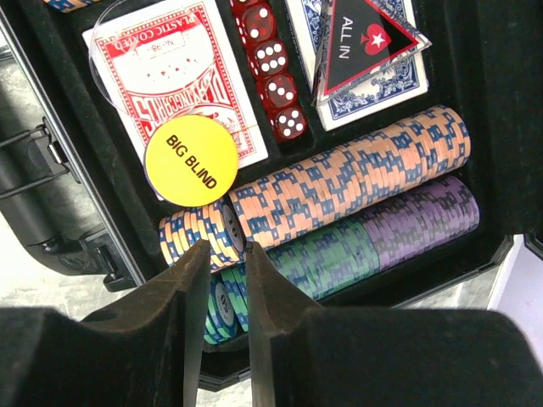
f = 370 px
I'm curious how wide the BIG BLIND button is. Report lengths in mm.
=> Around 48 mm, I'd say.
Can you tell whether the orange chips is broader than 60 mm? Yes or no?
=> No
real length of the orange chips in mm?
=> It's about 134 mm long.
